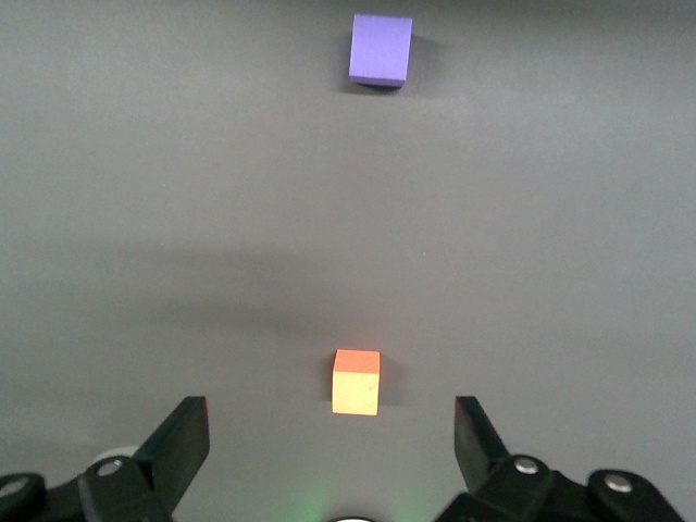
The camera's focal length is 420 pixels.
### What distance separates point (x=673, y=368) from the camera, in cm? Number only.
57.6

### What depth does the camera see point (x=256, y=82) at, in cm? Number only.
51.1

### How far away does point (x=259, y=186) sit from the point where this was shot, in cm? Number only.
54.5

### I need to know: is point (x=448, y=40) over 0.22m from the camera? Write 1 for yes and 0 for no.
1

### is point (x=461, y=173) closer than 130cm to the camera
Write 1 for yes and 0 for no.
1

